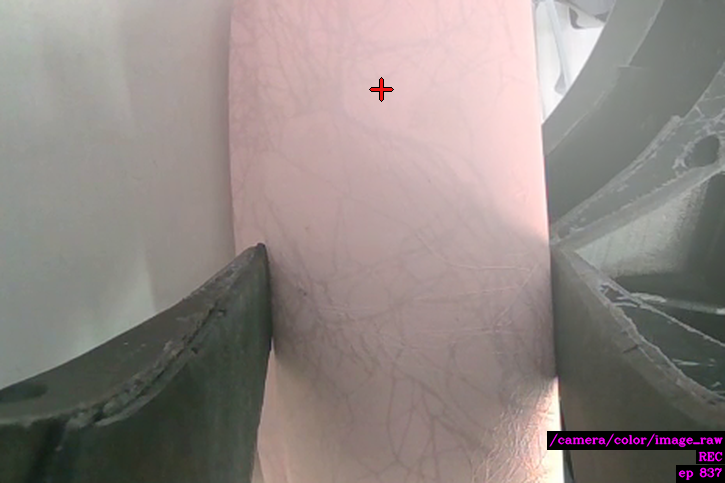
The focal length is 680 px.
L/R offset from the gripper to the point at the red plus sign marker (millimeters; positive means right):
-6
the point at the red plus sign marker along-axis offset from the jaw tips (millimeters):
17
